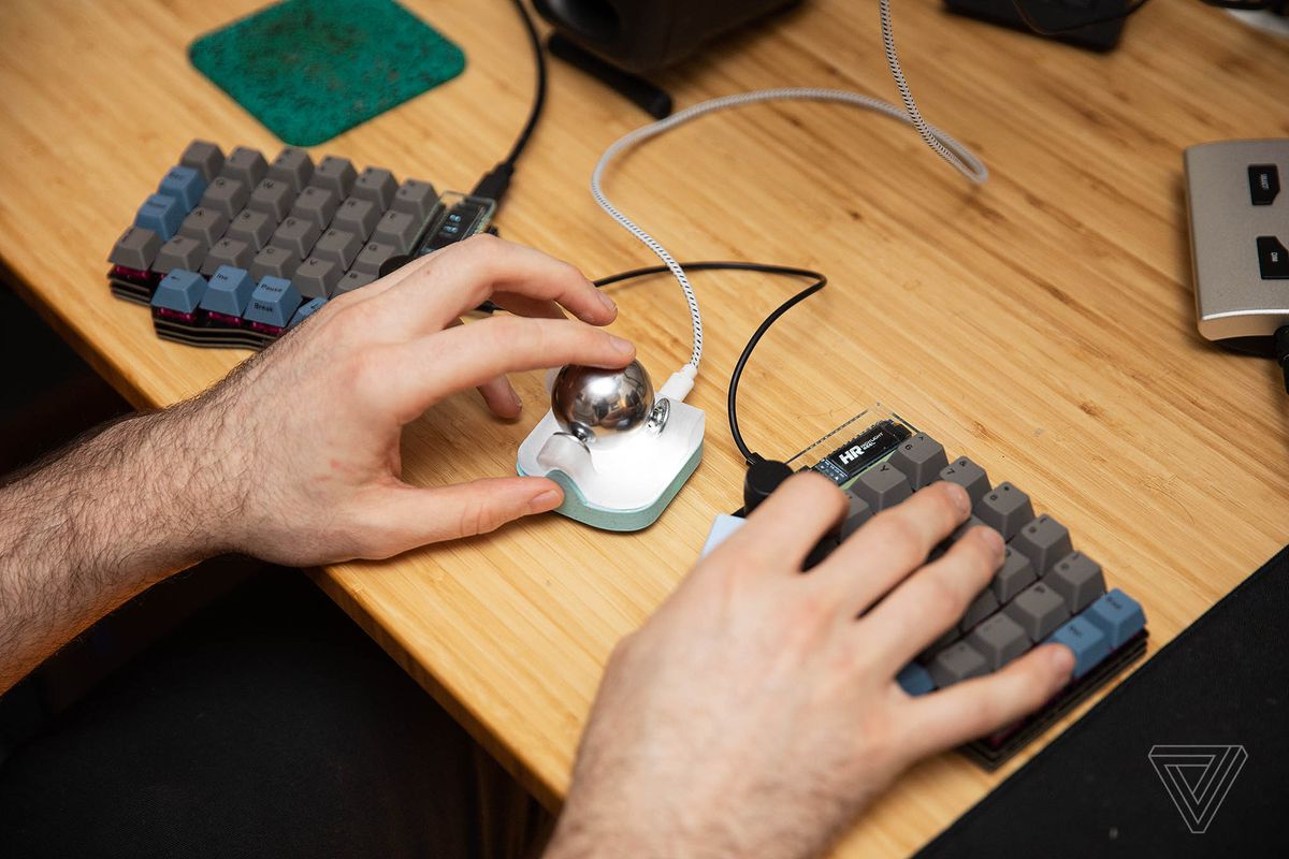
The Euclidean distance from the right keyboard half at (x=1010, y=598) to the mint green base at (x=618, y=517) measures fourteen centimetres.
A grasp on the shiny metal ball requires a jaw opening of about four centimetres.
